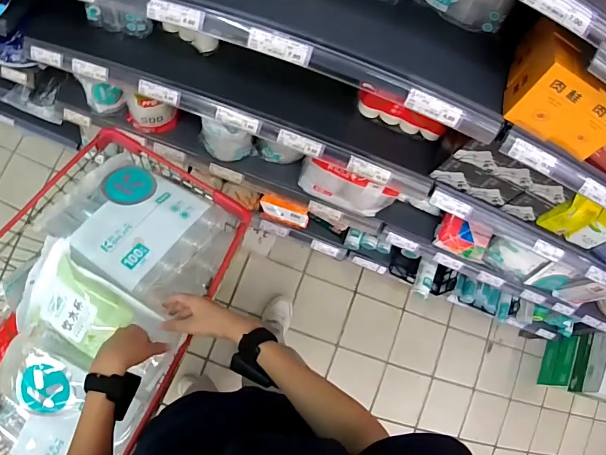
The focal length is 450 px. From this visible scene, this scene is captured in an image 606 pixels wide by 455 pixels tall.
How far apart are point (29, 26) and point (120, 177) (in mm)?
540

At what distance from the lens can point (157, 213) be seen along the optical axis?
0.782m

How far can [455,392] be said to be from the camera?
165.4cm

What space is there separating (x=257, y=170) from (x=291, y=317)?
1.923ft

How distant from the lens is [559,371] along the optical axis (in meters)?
1.599

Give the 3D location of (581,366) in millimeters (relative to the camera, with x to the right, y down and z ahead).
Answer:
(1157, 577, 1513)

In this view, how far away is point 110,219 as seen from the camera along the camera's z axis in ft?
2.457

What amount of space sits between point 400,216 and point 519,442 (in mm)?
1290

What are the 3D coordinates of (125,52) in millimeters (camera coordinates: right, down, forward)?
(-390, -393, 895)

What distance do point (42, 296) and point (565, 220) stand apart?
105.0cm

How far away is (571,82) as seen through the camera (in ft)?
1.745

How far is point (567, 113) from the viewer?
583mm

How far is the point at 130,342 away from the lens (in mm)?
570

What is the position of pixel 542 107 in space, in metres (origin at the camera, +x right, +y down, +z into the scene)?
(0.370, -0.168, 0.593)

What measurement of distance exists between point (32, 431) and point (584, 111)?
101.8cm

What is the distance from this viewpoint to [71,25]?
2.955 ft

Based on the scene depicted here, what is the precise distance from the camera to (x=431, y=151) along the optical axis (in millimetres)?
937
